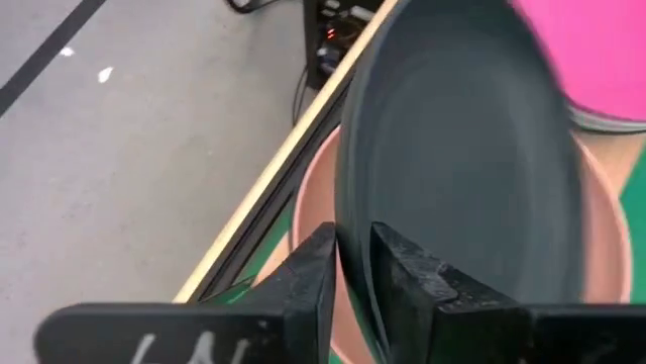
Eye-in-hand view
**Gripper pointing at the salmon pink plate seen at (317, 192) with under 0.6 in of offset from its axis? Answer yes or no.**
No.

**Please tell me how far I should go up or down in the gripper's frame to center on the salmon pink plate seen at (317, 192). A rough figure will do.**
Down 0.03 m.

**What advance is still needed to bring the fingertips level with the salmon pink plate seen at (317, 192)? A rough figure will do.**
Approximately 0.12 m.

